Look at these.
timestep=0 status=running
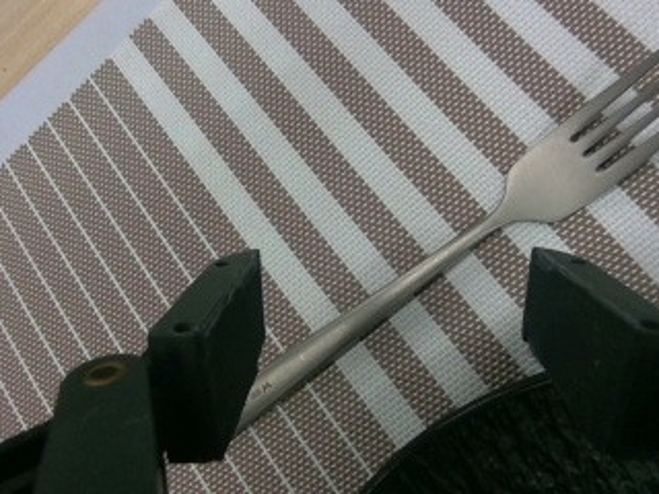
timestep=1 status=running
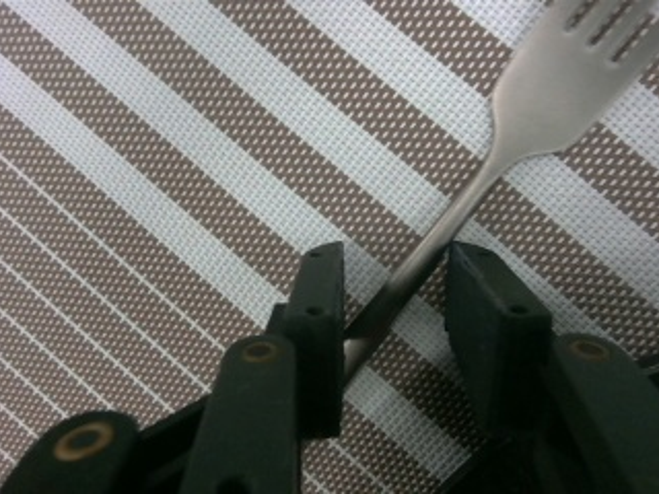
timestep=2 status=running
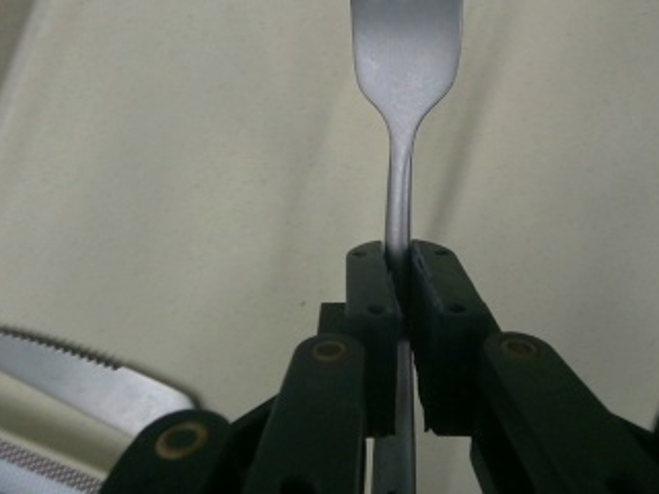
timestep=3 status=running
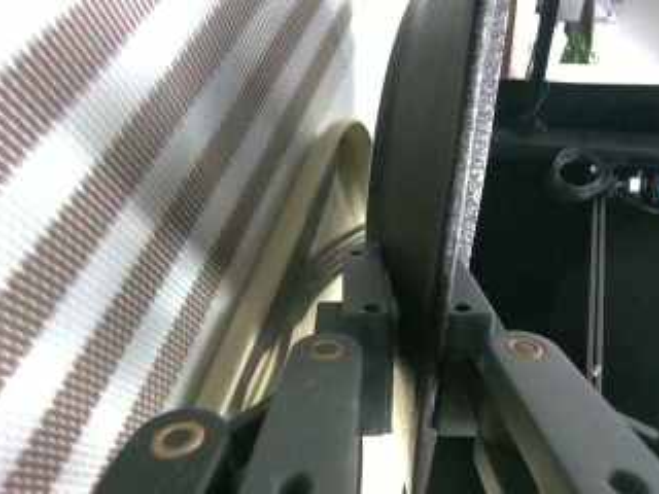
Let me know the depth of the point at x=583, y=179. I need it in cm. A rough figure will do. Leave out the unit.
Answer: 128
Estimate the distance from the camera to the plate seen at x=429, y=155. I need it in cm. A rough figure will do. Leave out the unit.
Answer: 8
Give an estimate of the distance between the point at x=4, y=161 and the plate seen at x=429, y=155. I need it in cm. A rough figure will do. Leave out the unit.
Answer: 8
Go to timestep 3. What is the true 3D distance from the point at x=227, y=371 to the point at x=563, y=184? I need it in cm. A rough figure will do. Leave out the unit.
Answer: 138
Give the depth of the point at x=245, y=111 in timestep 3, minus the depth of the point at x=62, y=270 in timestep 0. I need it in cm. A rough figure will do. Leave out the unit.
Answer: -3
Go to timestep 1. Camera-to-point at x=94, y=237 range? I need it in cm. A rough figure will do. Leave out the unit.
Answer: 13
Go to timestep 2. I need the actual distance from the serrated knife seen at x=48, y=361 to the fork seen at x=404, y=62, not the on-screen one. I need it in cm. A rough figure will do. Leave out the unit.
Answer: 16
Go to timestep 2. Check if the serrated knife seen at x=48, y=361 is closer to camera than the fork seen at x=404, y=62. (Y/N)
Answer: N.
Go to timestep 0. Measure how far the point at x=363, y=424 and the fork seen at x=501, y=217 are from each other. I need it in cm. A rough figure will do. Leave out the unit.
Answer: 8
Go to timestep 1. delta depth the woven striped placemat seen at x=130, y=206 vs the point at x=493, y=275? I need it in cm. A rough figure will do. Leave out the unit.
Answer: 5
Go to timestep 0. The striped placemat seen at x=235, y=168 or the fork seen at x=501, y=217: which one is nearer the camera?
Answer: fork
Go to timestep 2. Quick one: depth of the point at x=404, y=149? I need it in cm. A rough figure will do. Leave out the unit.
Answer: 10
